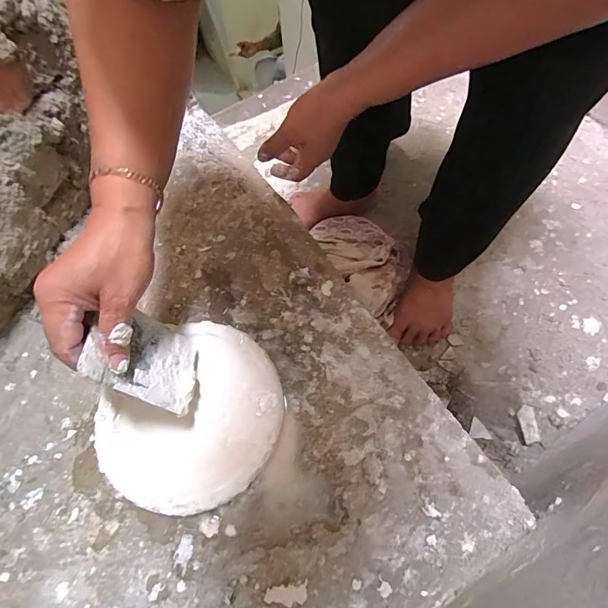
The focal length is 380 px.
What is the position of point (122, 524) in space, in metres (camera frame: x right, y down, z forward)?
(-0.163, 0.198, 0.341)

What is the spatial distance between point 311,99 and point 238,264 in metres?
0.194

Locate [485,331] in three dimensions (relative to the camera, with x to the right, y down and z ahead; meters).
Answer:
(0.309, 0.046, 0.645)

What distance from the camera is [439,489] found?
0.334 m

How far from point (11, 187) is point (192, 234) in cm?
18.3

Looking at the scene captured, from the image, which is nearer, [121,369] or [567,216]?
[121,369]

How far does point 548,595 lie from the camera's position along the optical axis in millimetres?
207

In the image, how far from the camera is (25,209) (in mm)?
387

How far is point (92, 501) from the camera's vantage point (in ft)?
1.143

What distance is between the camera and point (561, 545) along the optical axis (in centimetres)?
25.3

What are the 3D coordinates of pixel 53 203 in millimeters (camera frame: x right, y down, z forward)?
(-278, -112, 424)

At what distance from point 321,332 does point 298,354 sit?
0.116 feet

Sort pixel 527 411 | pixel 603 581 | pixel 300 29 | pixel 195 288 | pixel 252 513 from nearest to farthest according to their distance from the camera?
1. pixel 603 581
2. pixel 252 513
3. pixel 195 288
4. pixel 527 411
5. pixel 300 29

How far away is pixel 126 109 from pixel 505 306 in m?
0.634

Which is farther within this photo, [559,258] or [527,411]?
[559,258]

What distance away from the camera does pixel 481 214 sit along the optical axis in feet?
1.757

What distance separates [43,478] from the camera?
14.25 inches

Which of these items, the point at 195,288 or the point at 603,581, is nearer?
the point at 603,581

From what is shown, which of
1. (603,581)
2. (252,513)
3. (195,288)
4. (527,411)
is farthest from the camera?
(527,411)

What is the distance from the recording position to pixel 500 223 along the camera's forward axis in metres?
0.539

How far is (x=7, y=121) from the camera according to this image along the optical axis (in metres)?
0.359

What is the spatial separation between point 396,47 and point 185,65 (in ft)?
0.584

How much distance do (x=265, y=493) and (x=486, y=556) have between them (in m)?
0.190
